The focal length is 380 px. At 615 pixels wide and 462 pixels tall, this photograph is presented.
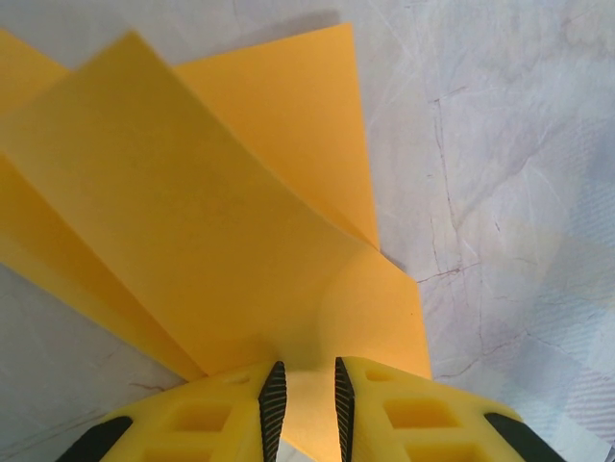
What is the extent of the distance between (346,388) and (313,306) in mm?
20

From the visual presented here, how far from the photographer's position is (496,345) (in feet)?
0.538

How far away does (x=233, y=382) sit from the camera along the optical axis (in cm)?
7.5

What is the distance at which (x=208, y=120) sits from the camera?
0.209ft

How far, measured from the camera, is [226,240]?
73 mm

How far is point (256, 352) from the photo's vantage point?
0.086 m

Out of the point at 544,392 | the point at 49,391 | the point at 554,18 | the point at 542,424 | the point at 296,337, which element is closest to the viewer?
the point at 49,391

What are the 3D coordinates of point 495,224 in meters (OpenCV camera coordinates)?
(0.068, -0.003, 0.131)

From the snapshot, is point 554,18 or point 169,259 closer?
point 169,259

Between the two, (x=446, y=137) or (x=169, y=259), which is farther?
(x=446, y=137)

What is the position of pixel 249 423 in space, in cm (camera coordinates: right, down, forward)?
(-0.9, 3.2, 6.2)

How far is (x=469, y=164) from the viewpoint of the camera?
0.111 metres

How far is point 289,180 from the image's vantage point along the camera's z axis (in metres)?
0.076

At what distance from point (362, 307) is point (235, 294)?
1.52 inches

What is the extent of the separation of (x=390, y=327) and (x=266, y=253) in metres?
0.051

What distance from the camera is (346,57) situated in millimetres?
75
